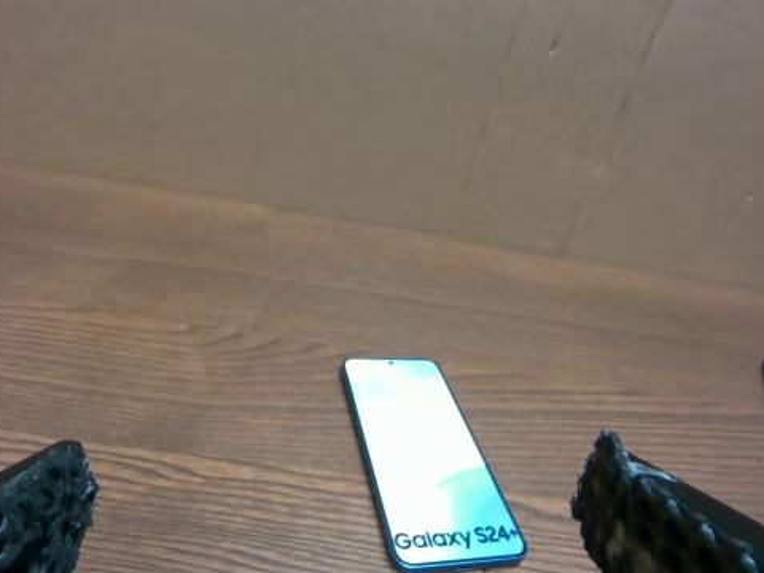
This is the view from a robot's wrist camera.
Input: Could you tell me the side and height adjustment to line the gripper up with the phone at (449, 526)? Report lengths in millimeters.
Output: 56 millimeters right / 165 millimeters down
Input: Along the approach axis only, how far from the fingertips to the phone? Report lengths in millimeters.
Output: around 122 millimeters
